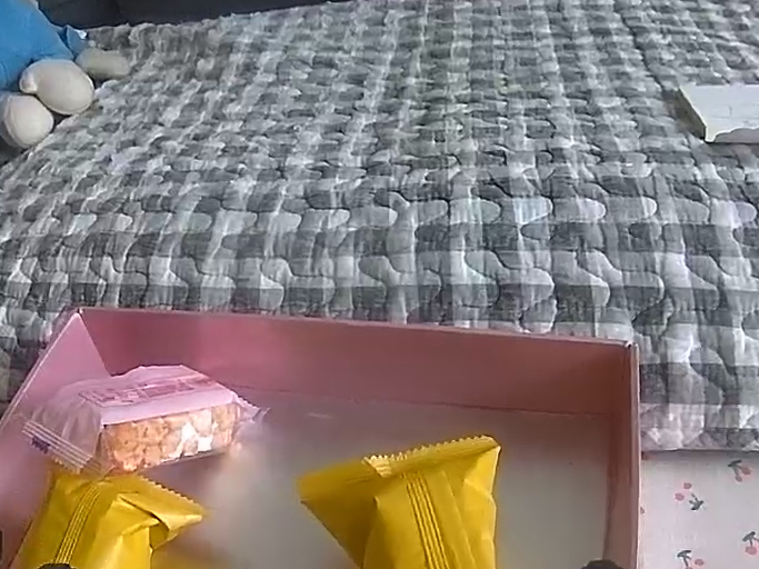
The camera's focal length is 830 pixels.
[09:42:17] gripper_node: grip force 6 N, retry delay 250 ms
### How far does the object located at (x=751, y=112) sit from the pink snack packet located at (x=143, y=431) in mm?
~367 mm

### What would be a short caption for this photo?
Wrapped snacks in an open box

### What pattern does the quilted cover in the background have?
It has a grey and white checked pattern.

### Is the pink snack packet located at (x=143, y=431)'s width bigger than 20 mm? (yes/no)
Yes

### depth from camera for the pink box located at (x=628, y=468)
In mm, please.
~270 mm

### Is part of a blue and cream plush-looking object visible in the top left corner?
Yes, it is.

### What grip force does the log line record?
The log line records a grip force of 6 N.

